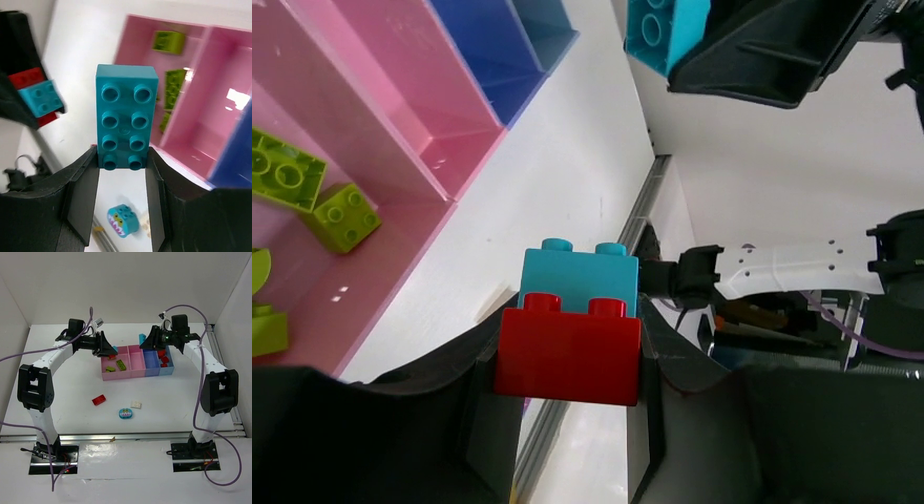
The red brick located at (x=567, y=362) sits 4 inches from the camera.
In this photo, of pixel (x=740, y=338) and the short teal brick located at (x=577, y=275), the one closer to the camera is the short teal brick located at (x=577, y=275).
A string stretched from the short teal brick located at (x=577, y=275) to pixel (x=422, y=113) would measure 10 inches.
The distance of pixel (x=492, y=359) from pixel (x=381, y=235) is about 8 inches.
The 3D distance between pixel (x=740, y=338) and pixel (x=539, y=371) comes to 183 inches.
